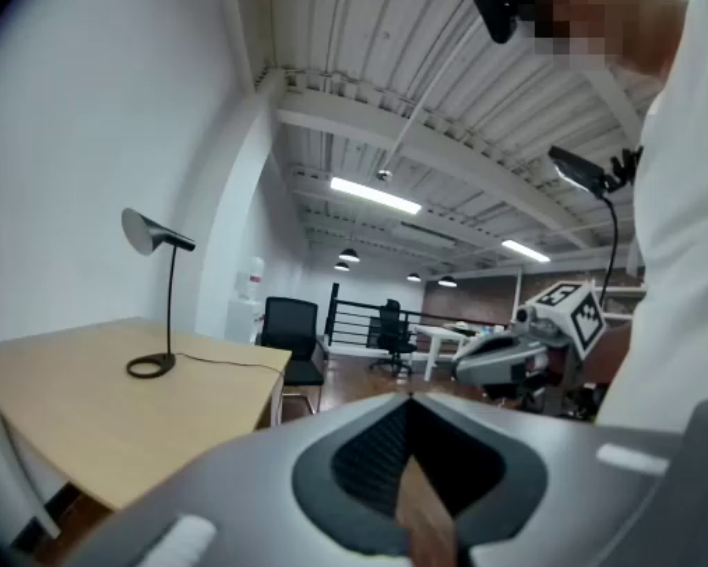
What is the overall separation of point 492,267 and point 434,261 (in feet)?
5.034

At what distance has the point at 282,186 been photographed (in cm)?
299.5

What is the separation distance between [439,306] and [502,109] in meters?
4.538

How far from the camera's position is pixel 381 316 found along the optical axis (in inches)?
124.46

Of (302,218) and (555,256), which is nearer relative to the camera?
(555,256)

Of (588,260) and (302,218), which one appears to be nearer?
(588,260)

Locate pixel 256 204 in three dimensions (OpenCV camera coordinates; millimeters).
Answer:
(-1201, -947, 2440)

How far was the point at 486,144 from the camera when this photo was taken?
166.6cm

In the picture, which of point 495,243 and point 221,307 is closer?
point 221,307

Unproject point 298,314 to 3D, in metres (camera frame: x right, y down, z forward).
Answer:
(-0.500, 0.276, 1.870)

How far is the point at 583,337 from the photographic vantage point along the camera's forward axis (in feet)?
0.442

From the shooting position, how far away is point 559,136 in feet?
3.676

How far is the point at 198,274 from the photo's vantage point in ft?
4.341

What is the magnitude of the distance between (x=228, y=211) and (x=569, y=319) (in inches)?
74.67

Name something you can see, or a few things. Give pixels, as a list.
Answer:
- lamp (148, 233)

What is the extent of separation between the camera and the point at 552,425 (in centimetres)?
4.3

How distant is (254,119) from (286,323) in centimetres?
167.5

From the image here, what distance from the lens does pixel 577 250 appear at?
2492 mm
